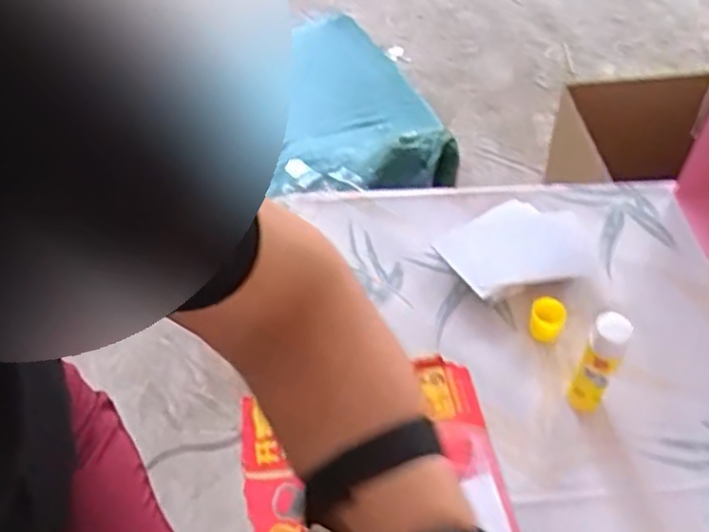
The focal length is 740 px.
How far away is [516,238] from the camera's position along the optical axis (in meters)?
0.76

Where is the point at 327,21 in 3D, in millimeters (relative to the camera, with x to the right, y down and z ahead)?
(-65, -599, 1807)

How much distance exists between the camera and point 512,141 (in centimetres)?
164.4

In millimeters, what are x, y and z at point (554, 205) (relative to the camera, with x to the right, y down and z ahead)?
(217, -66, 795)

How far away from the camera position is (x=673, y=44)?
6.194 feet

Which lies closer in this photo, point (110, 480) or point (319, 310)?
point (319, 310)

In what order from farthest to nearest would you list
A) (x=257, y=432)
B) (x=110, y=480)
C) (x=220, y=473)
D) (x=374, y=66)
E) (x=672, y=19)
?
1. (x=672, y=19)
2. (x=374, y=66)
3. (x=220, y=473)
4. (x=257, y=432)
5. (x=110, y=480)

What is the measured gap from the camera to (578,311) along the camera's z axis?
0.72 metres

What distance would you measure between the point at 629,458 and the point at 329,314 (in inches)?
14.15

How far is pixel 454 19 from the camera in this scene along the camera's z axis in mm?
1956

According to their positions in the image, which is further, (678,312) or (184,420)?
(184,420)

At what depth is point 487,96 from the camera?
177.7 centimetres

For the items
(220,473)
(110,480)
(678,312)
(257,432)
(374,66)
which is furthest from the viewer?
(374,66)

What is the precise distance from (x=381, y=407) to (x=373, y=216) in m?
0.43

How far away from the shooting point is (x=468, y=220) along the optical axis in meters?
0.77

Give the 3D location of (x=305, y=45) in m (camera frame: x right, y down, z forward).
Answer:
(-0.122, -0.557, 1.860)

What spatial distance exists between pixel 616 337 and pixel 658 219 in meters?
0.27

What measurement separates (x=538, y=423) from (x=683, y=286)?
227 millimetres

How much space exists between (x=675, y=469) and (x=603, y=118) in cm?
77.7

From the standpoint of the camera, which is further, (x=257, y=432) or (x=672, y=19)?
(x=672, y=19)

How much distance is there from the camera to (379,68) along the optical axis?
170.6cm

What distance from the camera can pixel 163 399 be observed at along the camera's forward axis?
1.26 m

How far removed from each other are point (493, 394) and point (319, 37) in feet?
4.51
